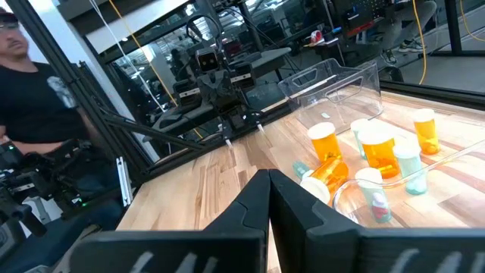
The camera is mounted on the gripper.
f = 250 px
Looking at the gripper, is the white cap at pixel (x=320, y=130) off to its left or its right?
Right.
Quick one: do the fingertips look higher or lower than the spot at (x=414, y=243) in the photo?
Higher.
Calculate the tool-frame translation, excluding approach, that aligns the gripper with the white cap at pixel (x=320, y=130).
11.0 centimetres to the right; 7.6 centimetres down.
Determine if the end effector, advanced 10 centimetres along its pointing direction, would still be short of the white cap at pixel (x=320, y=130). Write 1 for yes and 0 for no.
1
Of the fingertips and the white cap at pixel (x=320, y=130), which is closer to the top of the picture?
The white cap at pixel (x=320, y=130).
